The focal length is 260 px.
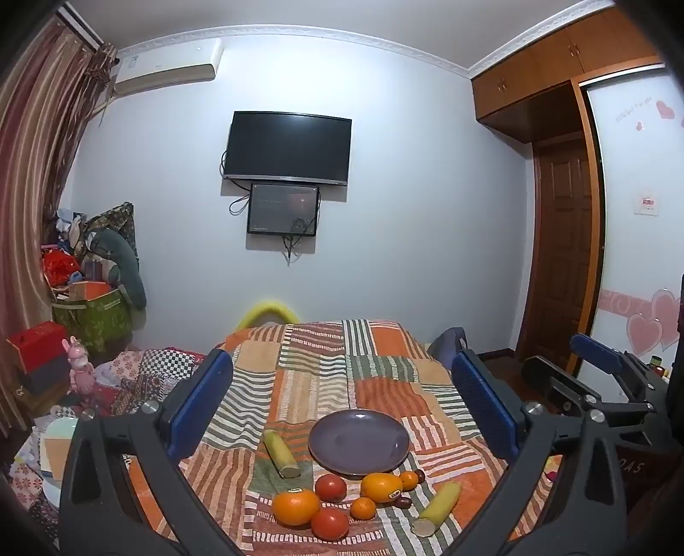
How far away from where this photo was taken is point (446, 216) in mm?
1718

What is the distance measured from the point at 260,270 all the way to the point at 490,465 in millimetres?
1455

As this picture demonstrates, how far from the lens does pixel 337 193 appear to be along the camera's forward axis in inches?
60.49

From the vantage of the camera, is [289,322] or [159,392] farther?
[289,322]

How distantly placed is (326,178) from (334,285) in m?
0.649

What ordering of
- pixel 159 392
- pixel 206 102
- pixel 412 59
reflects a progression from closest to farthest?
1. pixel 159 392
2. pixel 206 102
3. pixel 412 59

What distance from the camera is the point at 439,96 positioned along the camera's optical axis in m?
1.571

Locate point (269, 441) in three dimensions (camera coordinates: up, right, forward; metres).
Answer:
(-0.303, -0.136, 0.398)

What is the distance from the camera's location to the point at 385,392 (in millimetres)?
630

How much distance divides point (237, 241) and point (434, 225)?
4.219 feet

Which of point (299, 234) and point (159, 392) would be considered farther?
point (299, 234)

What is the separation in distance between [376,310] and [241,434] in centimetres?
136.0

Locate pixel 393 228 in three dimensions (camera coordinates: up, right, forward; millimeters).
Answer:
(305, 322, 1646)

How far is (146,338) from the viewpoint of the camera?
1.387 m

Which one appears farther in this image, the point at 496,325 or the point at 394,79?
the point at 496,325

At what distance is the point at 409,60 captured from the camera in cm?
147.4

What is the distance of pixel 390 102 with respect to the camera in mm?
1510

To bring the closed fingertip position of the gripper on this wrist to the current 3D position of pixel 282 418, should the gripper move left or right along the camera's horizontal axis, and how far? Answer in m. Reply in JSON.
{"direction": "left", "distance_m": 0.132}

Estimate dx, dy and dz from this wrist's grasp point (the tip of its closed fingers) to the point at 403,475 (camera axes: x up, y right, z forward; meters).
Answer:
(-0.282, 0.095, 0.189)

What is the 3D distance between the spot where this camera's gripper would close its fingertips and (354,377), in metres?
0.608

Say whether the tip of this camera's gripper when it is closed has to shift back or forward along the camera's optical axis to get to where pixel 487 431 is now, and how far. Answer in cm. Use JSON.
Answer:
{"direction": "back", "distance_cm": 5.3}

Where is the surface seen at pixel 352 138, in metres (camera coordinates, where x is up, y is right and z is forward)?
(0.866, 0.058, 1.503)

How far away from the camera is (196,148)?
1.297m

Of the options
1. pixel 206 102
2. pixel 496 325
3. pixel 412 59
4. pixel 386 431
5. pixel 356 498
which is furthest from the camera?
pixel 496 325

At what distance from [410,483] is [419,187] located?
1669mm

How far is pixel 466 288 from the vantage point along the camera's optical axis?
1847 millimetres

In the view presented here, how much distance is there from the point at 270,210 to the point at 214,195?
0.379m
